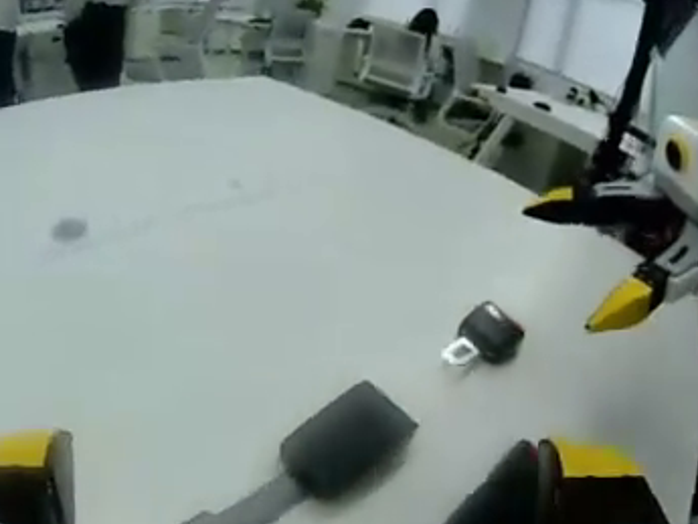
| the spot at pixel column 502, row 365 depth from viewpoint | 353 millimetres |
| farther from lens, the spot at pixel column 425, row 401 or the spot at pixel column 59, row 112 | The spot at pixel column 59, row 112 |
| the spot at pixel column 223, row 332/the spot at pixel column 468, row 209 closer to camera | The spot at pixel column 223, row 332 |
